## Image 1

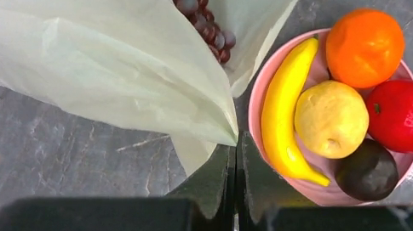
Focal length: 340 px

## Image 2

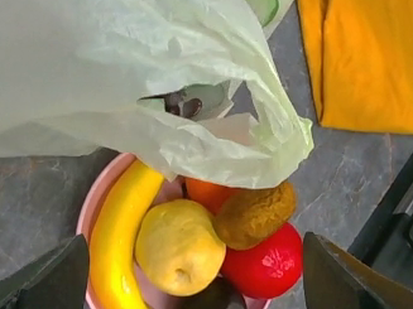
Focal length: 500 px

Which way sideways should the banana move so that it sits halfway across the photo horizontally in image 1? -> left
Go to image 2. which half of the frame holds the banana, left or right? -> left
